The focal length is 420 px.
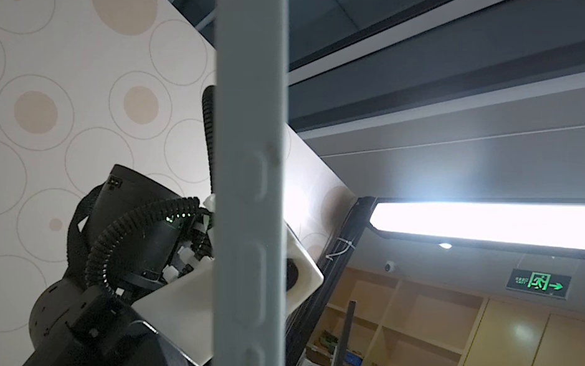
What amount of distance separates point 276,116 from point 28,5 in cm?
67.6

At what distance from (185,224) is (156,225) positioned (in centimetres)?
2.4

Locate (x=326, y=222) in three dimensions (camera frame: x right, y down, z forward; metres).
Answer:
(0.065, 0.079, 0.879)

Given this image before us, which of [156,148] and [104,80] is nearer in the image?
[104,80]

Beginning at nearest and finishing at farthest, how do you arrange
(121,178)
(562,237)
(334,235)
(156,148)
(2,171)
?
(121,178)
(2,171)
(562,237)
(156,148)
(334,235)

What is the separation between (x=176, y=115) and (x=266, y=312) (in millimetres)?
679

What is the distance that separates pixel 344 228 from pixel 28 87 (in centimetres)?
63.1

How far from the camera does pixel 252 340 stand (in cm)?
5.9

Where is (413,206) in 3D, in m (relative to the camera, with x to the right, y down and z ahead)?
(0.214, 0.042, 0.800)

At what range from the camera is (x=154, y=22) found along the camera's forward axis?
0.679 meters

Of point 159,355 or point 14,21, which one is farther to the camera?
point 14,21

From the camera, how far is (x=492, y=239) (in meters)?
0.665

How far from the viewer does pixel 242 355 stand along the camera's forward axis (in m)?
0.059

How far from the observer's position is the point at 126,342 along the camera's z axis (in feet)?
0.517

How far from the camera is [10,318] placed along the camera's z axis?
21.61 inches

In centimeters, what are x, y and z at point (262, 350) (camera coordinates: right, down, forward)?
(-0.5, 2.3, 5.9)

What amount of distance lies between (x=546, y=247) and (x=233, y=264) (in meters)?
0.661

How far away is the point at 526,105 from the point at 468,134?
13.94 inches

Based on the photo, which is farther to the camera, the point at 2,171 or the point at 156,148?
the point at 156,148

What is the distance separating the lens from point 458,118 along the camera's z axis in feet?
7.705

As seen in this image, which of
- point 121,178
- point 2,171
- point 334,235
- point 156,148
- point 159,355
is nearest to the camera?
point 159,355

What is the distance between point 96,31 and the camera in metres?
0.625

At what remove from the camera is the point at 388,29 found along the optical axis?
6.715 ft
